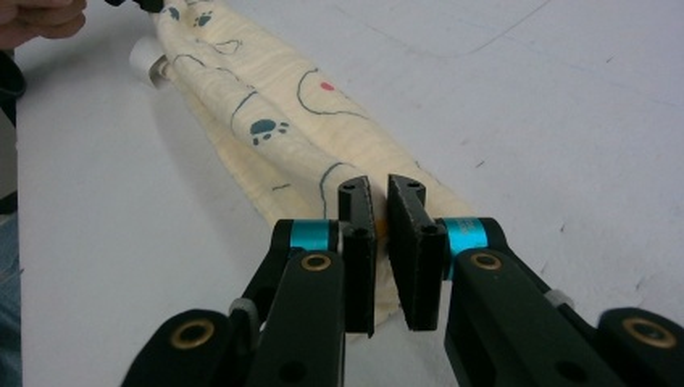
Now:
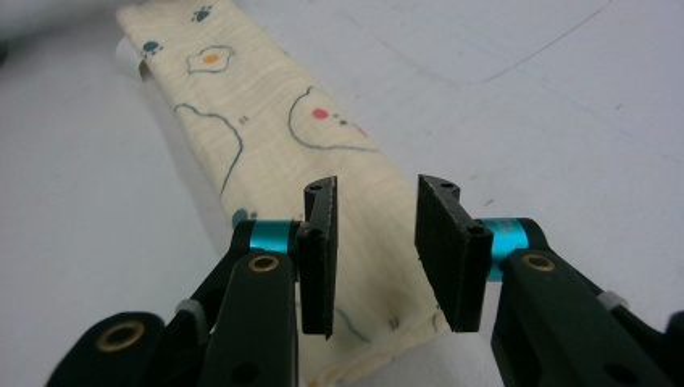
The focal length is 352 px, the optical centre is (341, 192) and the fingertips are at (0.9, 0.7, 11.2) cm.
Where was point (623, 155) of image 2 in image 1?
[614, 106]
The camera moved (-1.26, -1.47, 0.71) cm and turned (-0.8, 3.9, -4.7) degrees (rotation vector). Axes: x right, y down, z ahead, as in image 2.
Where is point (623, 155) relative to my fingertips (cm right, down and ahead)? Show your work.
Match in image 1: (614, 106)
Lens distortion: small
With the camera's turn undone = (614, 106) rotated by (0.8, -3.9, 4.7) degrees = (584, 126)
Parallax in x = 584 - 623 = -39 px
Pixels from centre = 584 - 341 = 243 px
Depth = (focal length · move right - pixels from centre · move ahead) / parallax = (352 · (-1.26) - 243 · 0.71) / (-39) = (-443.52 - 172.53) / (-39) = -616.05 / (-39) = 15.8 cm
Right of the camera = (x - centre x) · depth / focal length = (623 - 341) · 15.8 / 352 = 12.7 cm
Down from the camera = (y - centre y) · depth / focal length = (155 - 192) · 15.8 / 352 = -1.7 cm
From the fingertips = (right, down, depth) - fingertips = (12.7, -1.7, 15.8) - (0.9, 0.7, 11.2) = (11.8, -2.4, 4.6) cm
Between the fingers? no
